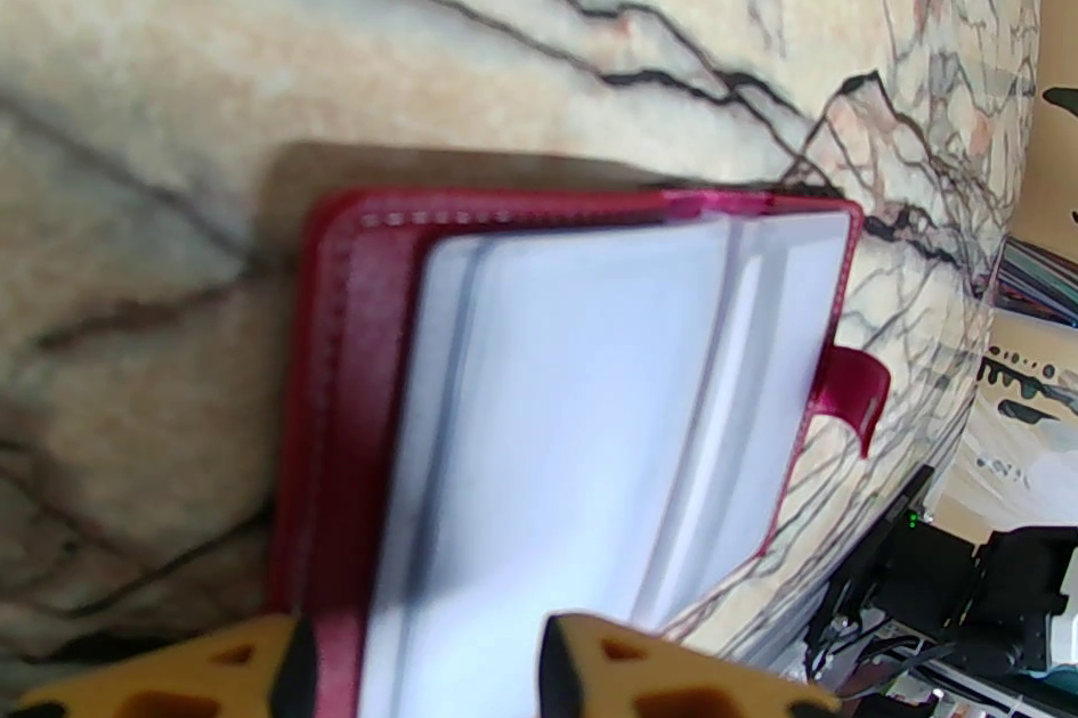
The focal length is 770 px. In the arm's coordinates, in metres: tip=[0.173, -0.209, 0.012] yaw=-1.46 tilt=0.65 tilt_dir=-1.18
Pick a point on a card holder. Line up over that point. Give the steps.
Card holder: pixel (347, 345)
Spot straight below the gripper: (383, 616)
Offset right in the picture ≈ -0.004 m
Offset up in the picture ≈ 0.040 m
Picture right, in the arm's axes = (cos(yaw), sin(yaw)) = (cos(-1.46), sin(-1.46)) = (0.111, -0.994)
Picture up, in the arm's axes = (-sin(yaw), cos(yaw)) = (0.994, 0.111)
Move = offset right × picture right + offset up × picture up = -0.004 × (0.111, -0.994) + 0.040 × (0.994, 0.111) = (0.039, 0.008) m
New position = tip + move = (0.173, -0.209) + (0.039, 0.008) = (0.212, -0.201) m
Distance to move = √(0.039² + 0.008²) = 0.040 m
Lined up before the move (within 0.02 m)? 0.040 ≥ 0.02, so no
